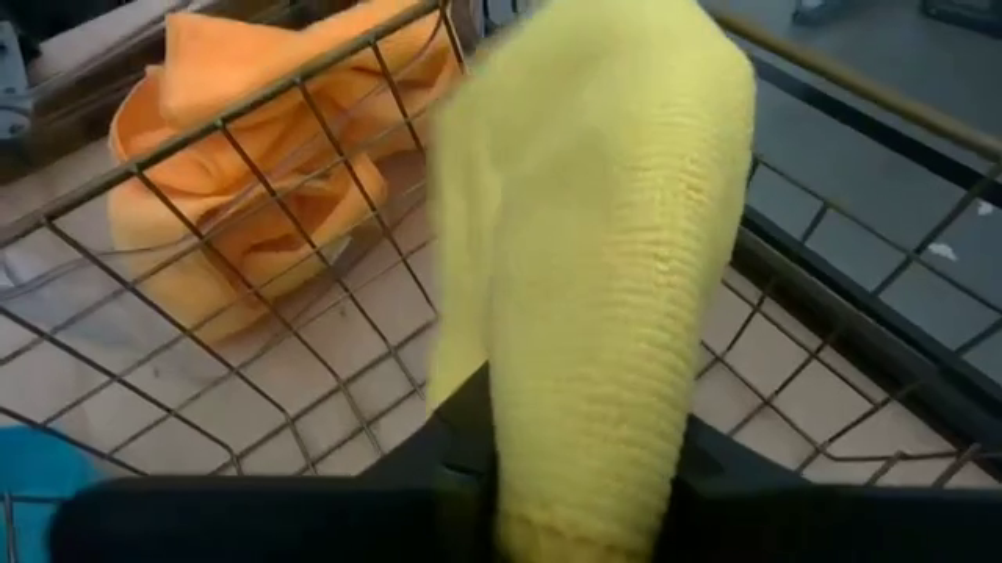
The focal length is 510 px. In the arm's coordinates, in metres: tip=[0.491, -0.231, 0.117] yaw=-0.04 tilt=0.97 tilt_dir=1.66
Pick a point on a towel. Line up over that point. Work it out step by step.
Towel: at (603, 268)
Spot straight below the gripper: (554, 370)
Offset right in the picture ≈ 0.011 m
Offset up in the picture ≈ -0.006 m, after correcting for the viewing angle (in raw pixels, the point is above the landing spot)
Picture right, in the arm's axes = (cos(yaw), sin(yaw)) = (cos(-0.04), sin(-0.04)) = (0.999, -0.040)
Picture up, in the arm's axes = (-sin(yaw), cos(yaw)) = (0.040, 0.999)
Move = offset right × picture right + offset up × picture up = 0.011 × (0.999, -0.040) + (-0.006) × (0.040, 0.999) = (0.011, -0.006) m
Target = tip + move = (0.491, -0.231) + (0.011, -0.006) = (0.502, -0.237) m
Length of the move = √(0.011² + (-0.006)²) = 0.013 m
Already lined up (within 0.02 m)? 0.013 < 0.02, so yes
